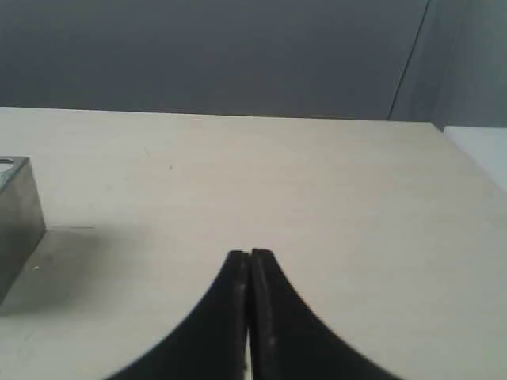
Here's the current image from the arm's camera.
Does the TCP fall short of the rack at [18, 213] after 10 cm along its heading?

Yes.

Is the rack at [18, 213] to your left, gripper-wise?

Yes.

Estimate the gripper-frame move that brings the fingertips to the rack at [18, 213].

Left 20.0 cm, down 8.0 cm, forward 20.9 cm.

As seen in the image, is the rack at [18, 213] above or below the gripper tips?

Above.

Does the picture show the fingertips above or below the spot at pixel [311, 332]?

Above.

